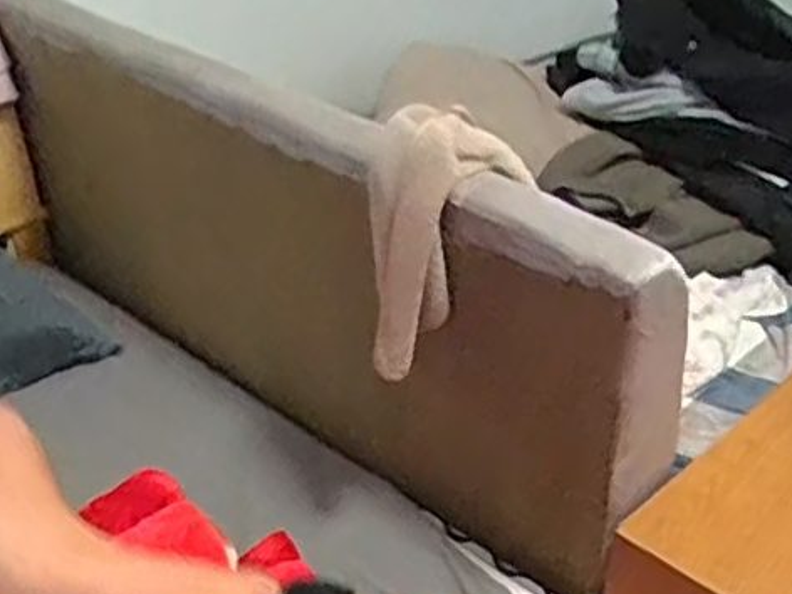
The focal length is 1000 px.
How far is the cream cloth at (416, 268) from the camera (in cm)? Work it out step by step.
Edge pixels: (512, 150), (372, 364)
Physical span ~ 30.6 cm
Apparent span = sqrt((512 - 372)**2 + (364 - 150)**2) = 256 px
Depth = focal length * physical span / apparent span = 1000 * 30.6 / 256 = 119.5 cm
